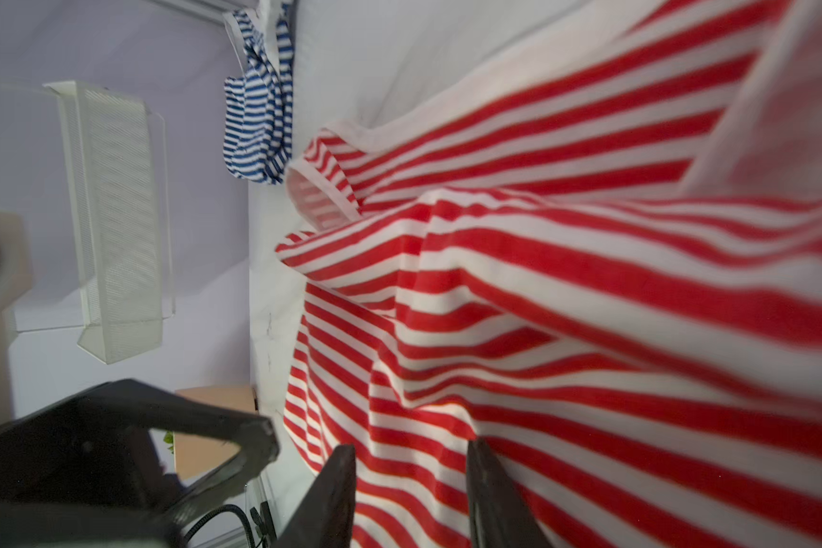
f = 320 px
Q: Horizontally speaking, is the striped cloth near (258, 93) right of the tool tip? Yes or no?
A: no
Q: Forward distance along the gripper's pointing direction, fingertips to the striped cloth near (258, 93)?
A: 334 mm
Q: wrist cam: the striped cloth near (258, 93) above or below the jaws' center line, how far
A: 101 mm up
